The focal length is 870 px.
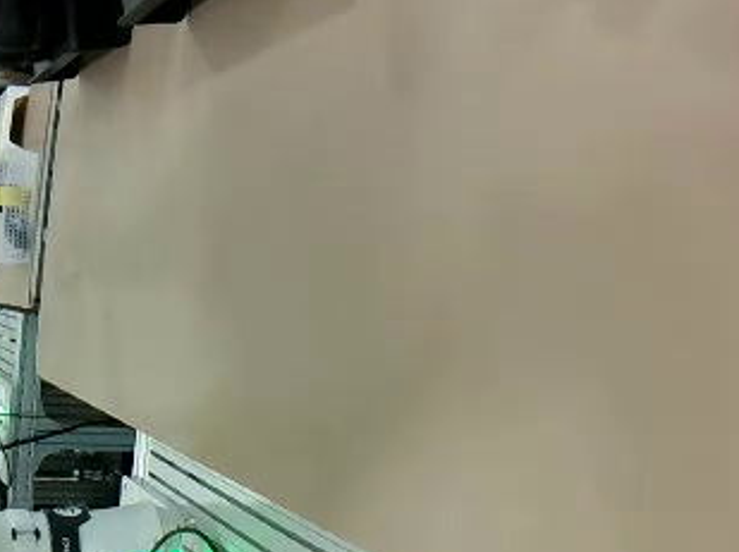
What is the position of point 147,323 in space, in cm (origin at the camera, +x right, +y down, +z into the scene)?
(-19.9, 4.2, 75.8)

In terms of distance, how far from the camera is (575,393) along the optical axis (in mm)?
339

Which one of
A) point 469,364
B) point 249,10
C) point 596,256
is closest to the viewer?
point 596,256

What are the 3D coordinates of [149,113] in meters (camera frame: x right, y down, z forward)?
(-0.210, -0.162, 0.816)

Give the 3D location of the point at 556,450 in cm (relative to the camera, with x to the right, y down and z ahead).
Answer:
(7.7, 6.9, 34.4)

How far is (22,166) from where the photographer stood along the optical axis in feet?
6.48

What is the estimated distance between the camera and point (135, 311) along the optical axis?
796mm

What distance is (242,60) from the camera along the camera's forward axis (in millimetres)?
644

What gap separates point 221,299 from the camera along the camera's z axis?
63.0cm

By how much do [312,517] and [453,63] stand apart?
26.6 cm

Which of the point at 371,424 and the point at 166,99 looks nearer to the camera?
the point at 371,424

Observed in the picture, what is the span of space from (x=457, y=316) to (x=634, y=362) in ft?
0.35

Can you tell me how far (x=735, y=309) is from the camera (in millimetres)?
281

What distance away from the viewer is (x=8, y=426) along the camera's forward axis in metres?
1.88

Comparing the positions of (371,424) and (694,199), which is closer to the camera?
(694,199)

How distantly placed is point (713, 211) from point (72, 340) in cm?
83.9

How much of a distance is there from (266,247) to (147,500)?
0.61 meters

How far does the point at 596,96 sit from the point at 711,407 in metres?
0.14

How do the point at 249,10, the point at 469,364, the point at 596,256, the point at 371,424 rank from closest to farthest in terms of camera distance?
the point at 596,256 < the point at 469,364 < the point at 371,424 < the point at 249,10

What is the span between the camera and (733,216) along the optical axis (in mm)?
287

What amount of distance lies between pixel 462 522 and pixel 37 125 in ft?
5.99

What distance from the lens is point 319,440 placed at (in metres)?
0.49

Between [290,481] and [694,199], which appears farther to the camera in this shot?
[290,481]
